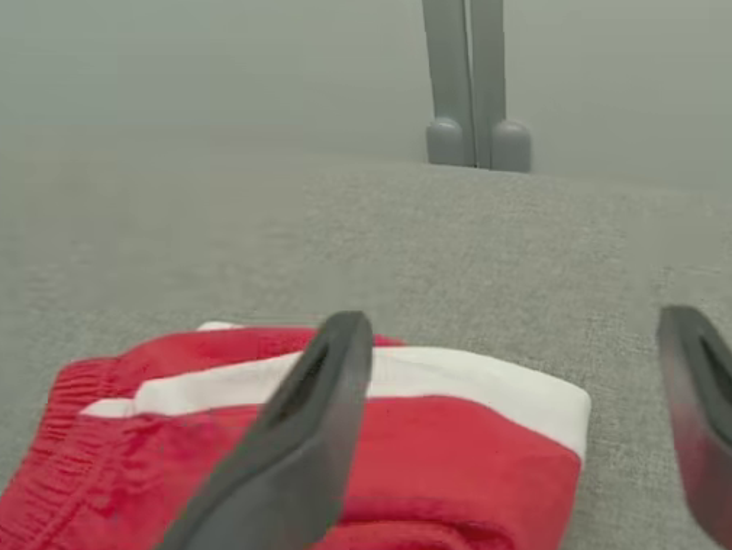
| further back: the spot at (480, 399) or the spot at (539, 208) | spot at (539, 208) |
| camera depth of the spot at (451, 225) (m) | 0.343 |
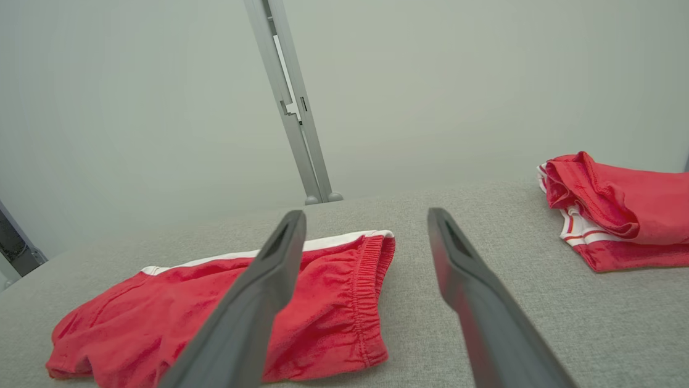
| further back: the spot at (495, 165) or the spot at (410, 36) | spot at (495, 165) |
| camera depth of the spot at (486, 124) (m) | 0.712 |
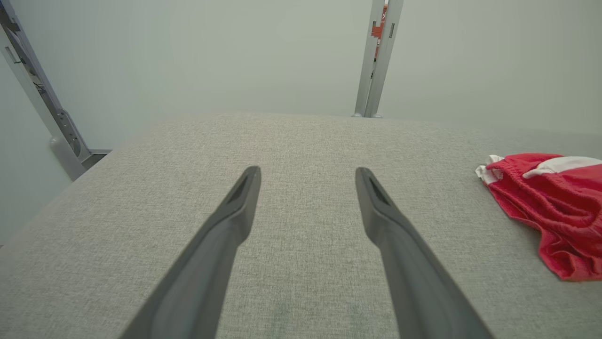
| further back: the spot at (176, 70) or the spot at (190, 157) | spot at (176, 70) |
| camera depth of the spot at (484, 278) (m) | 0.175 |
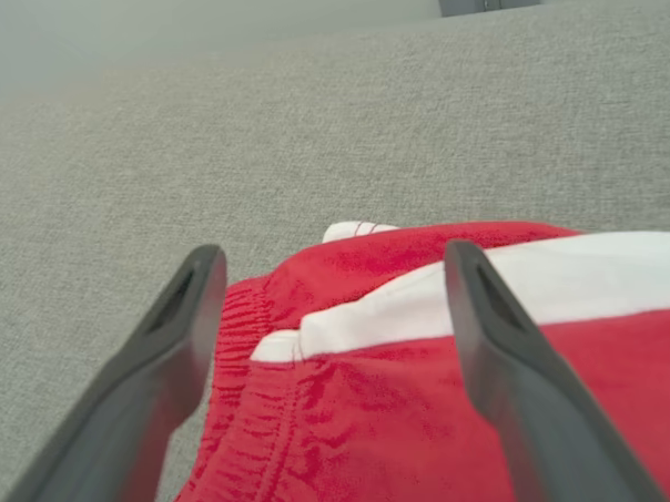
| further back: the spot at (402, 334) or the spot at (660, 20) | spot at (660, 20) |
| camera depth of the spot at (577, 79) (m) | 0.236 |
